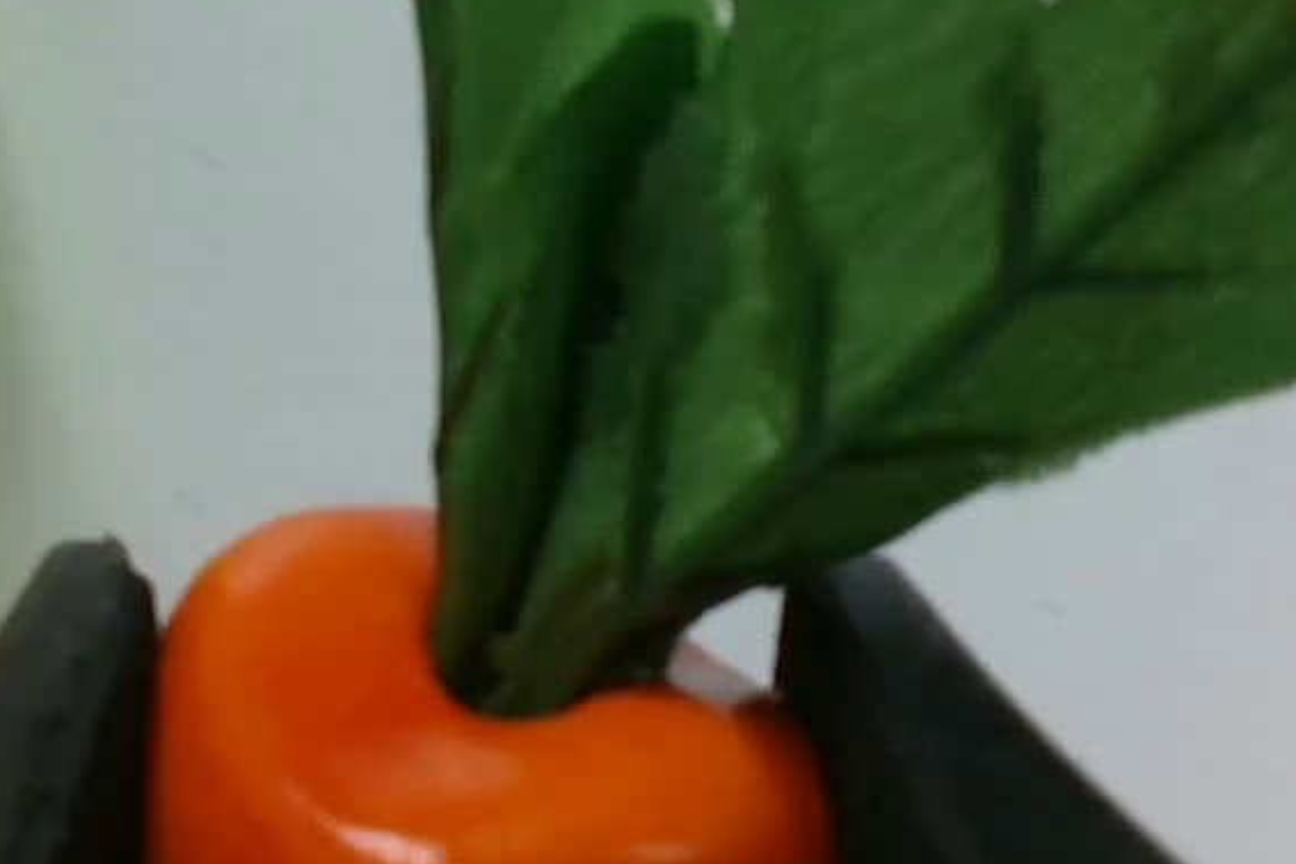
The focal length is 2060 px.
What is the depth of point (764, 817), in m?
0.091
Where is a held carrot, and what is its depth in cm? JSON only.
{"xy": [476, 860], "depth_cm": 8.4}
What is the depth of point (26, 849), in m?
0.085
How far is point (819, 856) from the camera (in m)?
0.099
